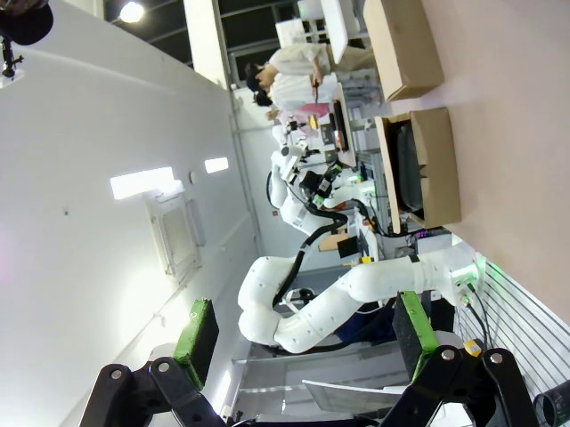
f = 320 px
Distance from camera: which is greater, pixel (414, 287) or pixel (84, 116)?
Answer:
pixel (84, 116)
So how far away from us is pixel (272, 220) in this picture?
Answer:
about 6.04 m
What distance separates pixel (4, 244) from the camera?
Answer:
about 1.13 m
Estimate how far pixel (99, 192) lies from pixel (84, 116) in the physical scene.
Answer:
about 0.54 m
Okay, pixel (433, 166) versus pixel (99, 192): which one's closer to the camera?
Answer:
pixel (433, 166)
need distance pixel (172, 34) to pixel (4, 244)
Answer:
about 5.68 m
Need depth of pixel (172, 34) from the camera.
Answer:
about 5.33 m
